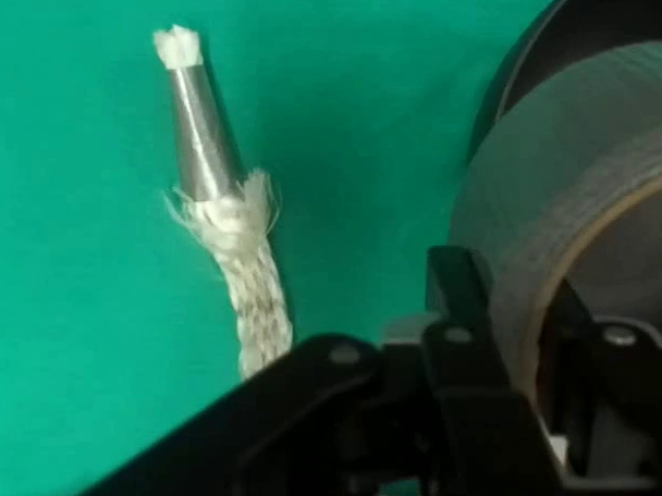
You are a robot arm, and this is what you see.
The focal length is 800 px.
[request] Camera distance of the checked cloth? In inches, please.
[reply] not in the image
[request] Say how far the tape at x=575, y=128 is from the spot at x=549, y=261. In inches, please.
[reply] approx. 1.0 inches
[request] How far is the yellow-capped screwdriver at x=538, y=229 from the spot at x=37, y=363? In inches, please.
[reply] not in frame
